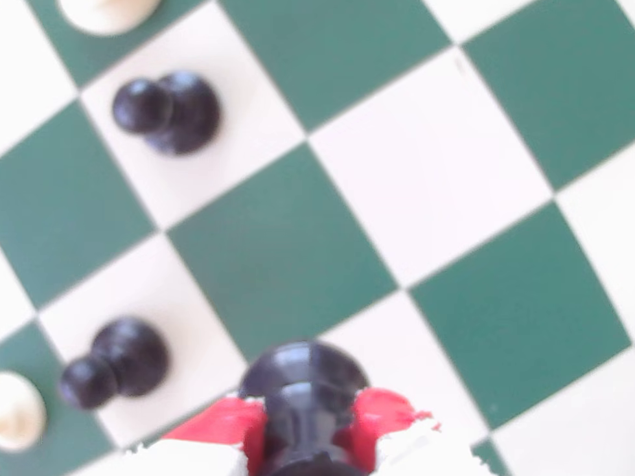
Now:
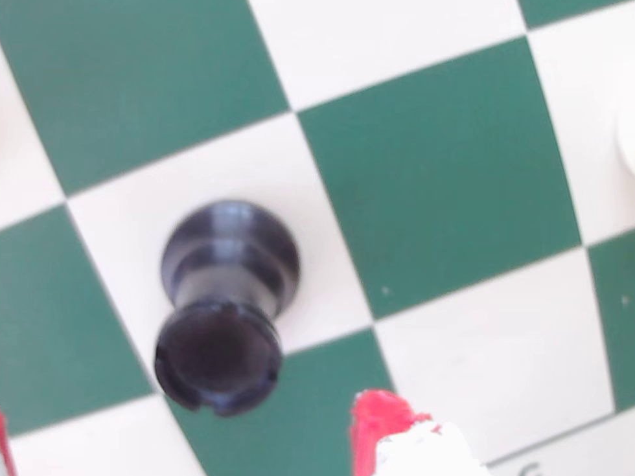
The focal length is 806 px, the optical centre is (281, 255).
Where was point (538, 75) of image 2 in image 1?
[570, 225]
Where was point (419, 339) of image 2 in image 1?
[527, 441]
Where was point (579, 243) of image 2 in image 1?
[630, 344]
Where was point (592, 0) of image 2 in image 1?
[599, 158]
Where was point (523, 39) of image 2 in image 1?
[552, 202]
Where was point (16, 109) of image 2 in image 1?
[206, 315]
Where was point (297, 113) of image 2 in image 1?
[406, 289]
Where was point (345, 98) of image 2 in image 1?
[437, 272]
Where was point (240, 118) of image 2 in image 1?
[366, 300]
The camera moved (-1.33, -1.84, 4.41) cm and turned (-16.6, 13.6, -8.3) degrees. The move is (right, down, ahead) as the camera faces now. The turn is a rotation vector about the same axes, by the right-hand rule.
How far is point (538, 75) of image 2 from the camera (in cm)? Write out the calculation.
Match in image 1: (570, 225)
Lens distortion: too large to triangulate
Depth ≈ 11.2 cm
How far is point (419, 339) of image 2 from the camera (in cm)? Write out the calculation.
Match in image 1: (527, 441)
Lens distortion: too large to triangulate
Depth ≈ 12.8 cm
